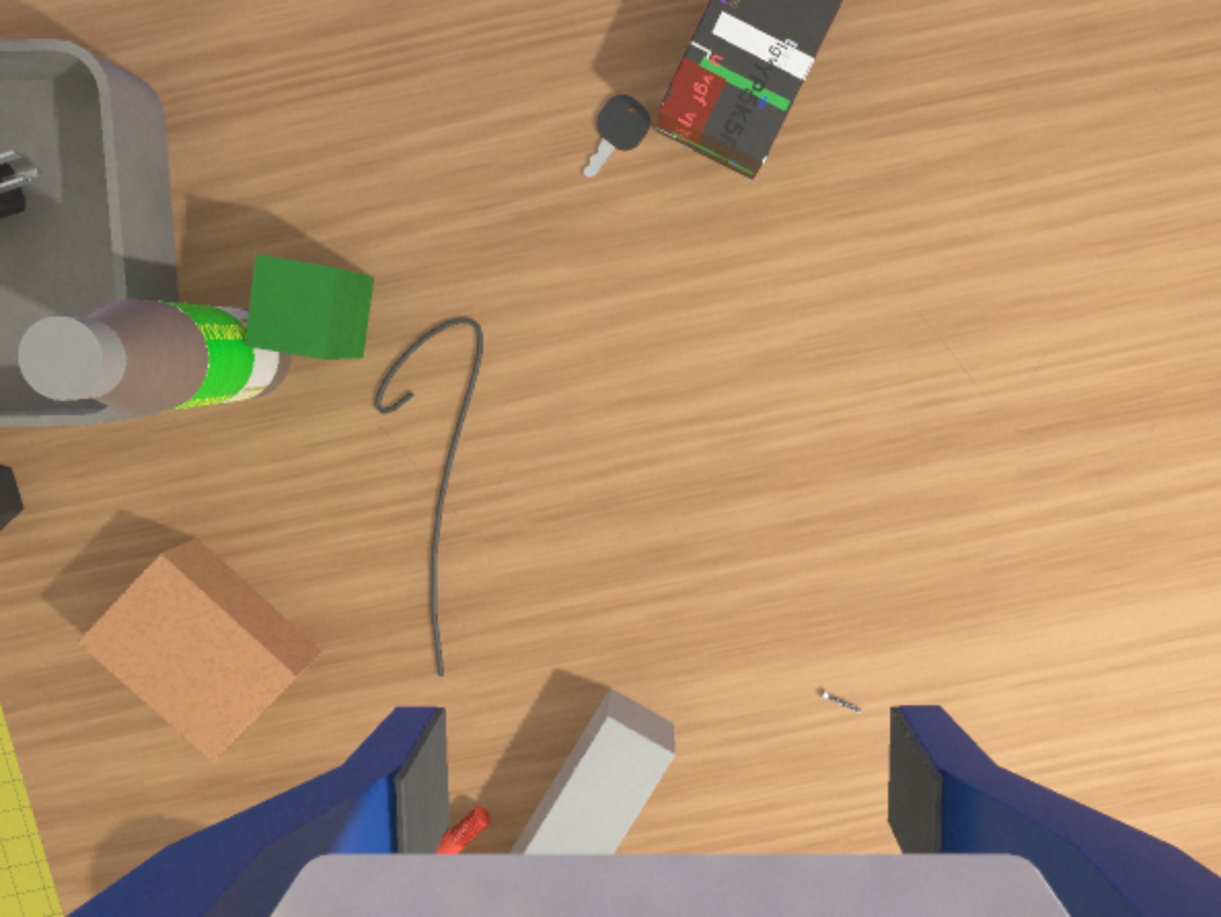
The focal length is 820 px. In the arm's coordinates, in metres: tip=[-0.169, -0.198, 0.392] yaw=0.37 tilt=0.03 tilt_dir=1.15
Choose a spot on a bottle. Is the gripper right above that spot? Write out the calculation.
Bottle: at (149, 356)
Spot straight below the gripper: (655, 476)
Gap right in the picture ≈ -0.196 m
Gap up in the picture ≈ 0.066 m
Picture right, in the arm's axes = (cos(yaw), sin(yaw)) = (cos(0.37), sin(0.37)) = (0.932, 0.362)
Picture up, in the arm's axes = (-sin(yaw), cos(yaw)) = (-0.362, 0.932)
Move = gap right × picture right + gap up × picture up = -0.196 × (0.932, 0.362) + 0.066 × (-0.362, 0.932) = (-0.207, -0.009) m
Goal = tip + move = (-0.169, -0.198) + (-0.207, -0.009) = (-0.376, -0.207) m
Length of the move = √((-0.207)² + (-0.009)²) = 0.207 m
Lined up (within 0.02 m)? 0.207 ≥ 0.02, so no
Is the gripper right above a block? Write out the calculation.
Block: at (601, 782)
Spot straight below the gripper: (655, 476)
Gap right in the picture ≈ -0.028 m
Gap up in the picture ≈ -0.151 m
Picture right, in the arm's axes = (cos(yaw), sin(yaw)) = (cos(0.37), sin(0.37)) = (0.932, 0.362)
Picture up, in the arm's axes = (-sin(yaw), cos(yaw)) = (-0.362, 0.932)
Move = gap right × picture right + gap up × picture up = -0.028 × (0.932, 0.362) + (-0.151) × (-0.362, 0.932) = (0.029, -0.151) m
Goal = tip + move = (-0.169, -0.198) + (0.029, -0.151) = (-0.140, -0.349) m
Length of the move = √(0.029² + (-0.151)²) = 0.154 m
Lined up (within 0.02 m)? 0.154 ≥ 0.02, so no
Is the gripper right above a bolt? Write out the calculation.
Bolt: at (463, 831)
Spot straight below the gripper: (655, 476)
Gap right in the picture ≈ -0.104 m
Gap up in the picture ≈ -0.189 m
Picture right, in the arm's axes = (cos(yaw), sin(yaw)) = (cos(0.37), sin(0.37)) = (0.932, 0.362)
Picture up, in the arm's axes = (-sin(yaw), cos(yaw)) = (-0.362, 0.932)
Move = gap right × picture right + gap up × picture up = -0.104 × (0.932, 0.362) + (-0.189) × (-0.362, 0.932) = (-0.029, -0.214) m
Goal = tip + move = (-0.169, -0.198) + (-0.029, -0.214) = (-0.198, -0.412) m
Length of the move = √((-0.029)² + (-0.214)²) = 0.216 m
Lined up (within 0.02 m)? 0.216 ≥ 0.02, so no
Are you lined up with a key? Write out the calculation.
Key: at (617, 130)
Spot straight below the gripper: (655, 476)
Gap right in the picture ≈ -0.018 m
Gap up in the picture ≈ 0.178 m
Picture right, in the arm's axes = (cos(yaw), sin(yaw)) = (cos(0.37), sin(0.37)) = (0.932, 0.362)
Picture up, in the arm's axes = (-sin(yaw), cos(yaw)) = (-0.362, 0.932)
Move = gap right × picture right + gap up × picture up = -0.018 × (0.932, 0.362) + 0.178 × (-0.362, 0.932) = (-0.081, 0.159) m
Goal = tip + move = (-0.169, -0.198) + (-0.081, 0.159) = (-0.250, -0.039) m
Length of the move = √((-0.081)² + 0.159²) = 0.178 m
Lined up (within 0.02 m)? 0.178 ≥ 0.02, so no
